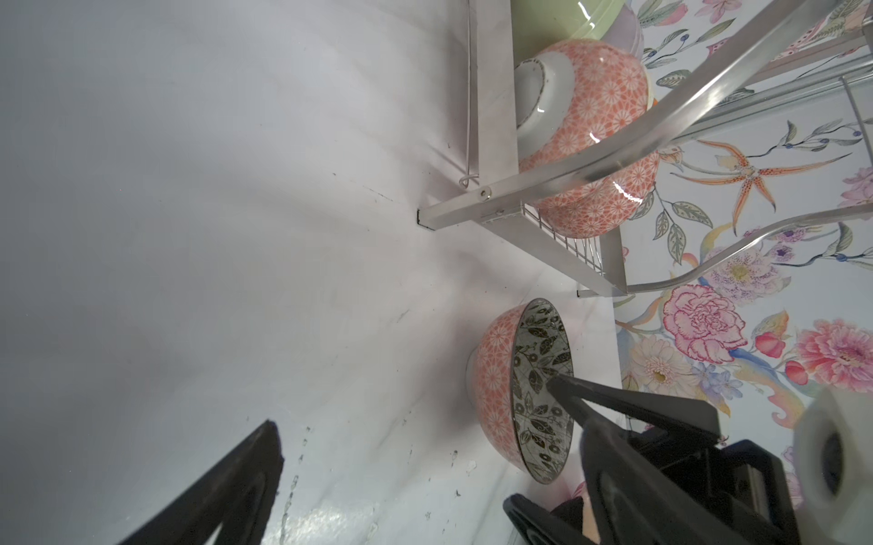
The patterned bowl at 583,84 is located 20.4 cm from the end effector's fingertips.
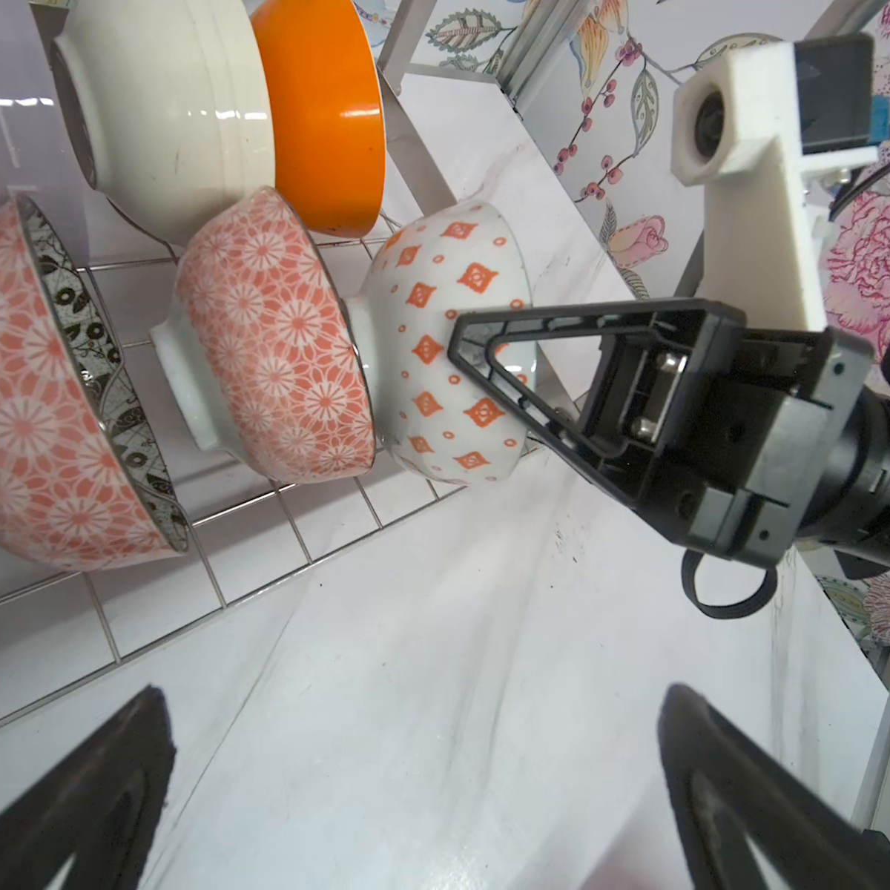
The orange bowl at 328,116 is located 23.6 cm from the end effector's fingertips.
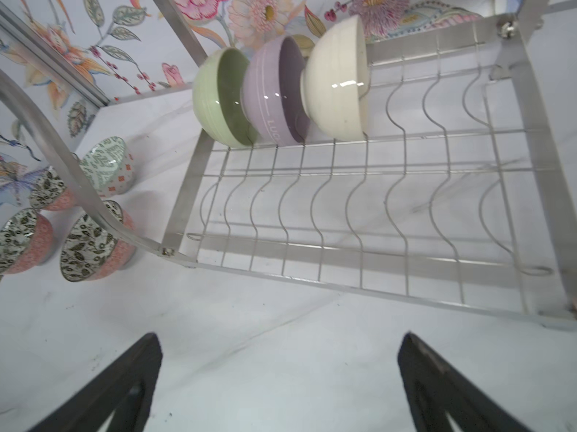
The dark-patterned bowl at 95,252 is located 42.8 cm from the end effector's fingertips.
